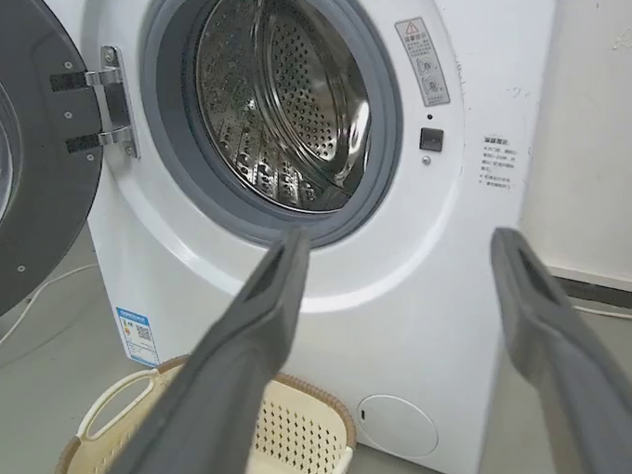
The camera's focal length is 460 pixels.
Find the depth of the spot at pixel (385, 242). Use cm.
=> The camera is 50.4 centimeters from the spot at pixel (385, 242).
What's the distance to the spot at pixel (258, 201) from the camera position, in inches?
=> It's 25.3 inches away.
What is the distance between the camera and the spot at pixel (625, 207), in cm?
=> It's about 81.3 centimeters away.
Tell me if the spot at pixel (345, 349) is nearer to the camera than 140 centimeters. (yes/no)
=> yes
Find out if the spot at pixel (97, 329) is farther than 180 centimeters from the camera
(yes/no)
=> no
